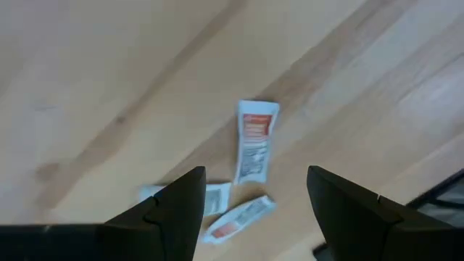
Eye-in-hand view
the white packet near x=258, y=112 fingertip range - 4 centimeters
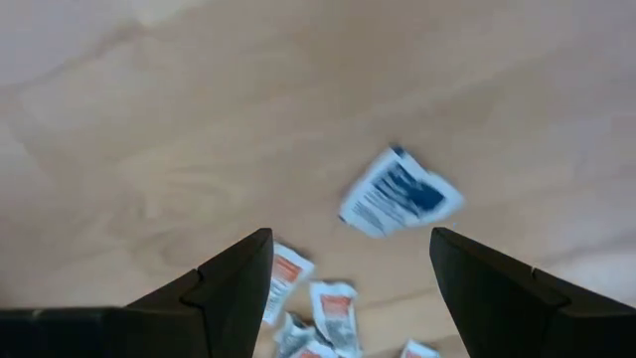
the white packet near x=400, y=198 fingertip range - 7 centimeters
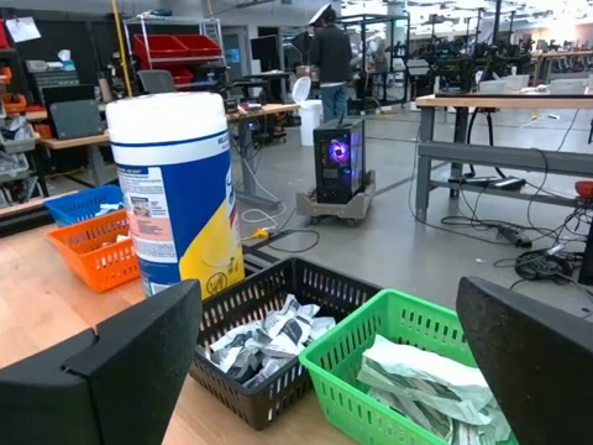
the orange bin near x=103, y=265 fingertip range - 40 centimeters
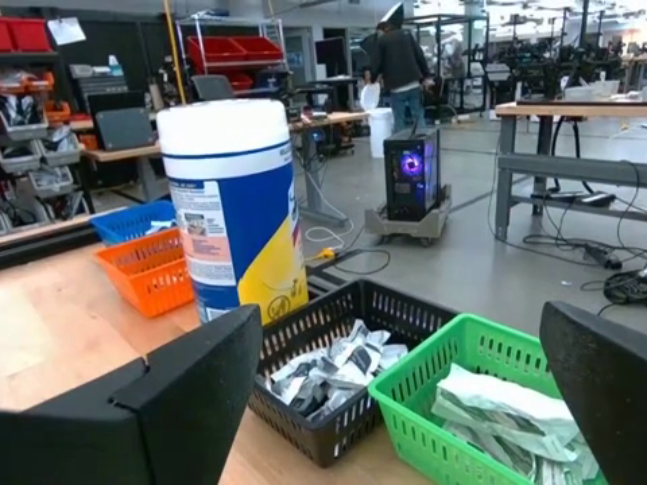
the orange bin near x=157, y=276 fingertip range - 40 centimeters
